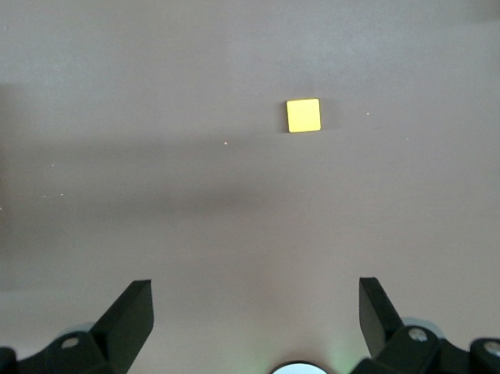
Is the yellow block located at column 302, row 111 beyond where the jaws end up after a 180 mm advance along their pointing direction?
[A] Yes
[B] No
A

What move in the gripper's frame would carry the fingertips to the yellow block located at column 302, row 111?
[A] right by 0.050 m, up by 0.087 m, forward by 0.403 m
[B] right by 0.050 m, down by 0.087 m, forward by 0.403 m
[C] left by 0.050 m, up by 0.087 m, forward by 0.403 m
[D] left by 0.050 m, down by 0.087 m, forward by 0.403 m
A

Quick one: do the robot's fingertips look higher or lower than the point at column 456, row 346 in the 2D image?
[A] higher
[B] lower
A

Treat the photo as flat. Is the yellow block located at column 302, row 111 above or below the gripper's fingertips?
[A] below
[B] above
B

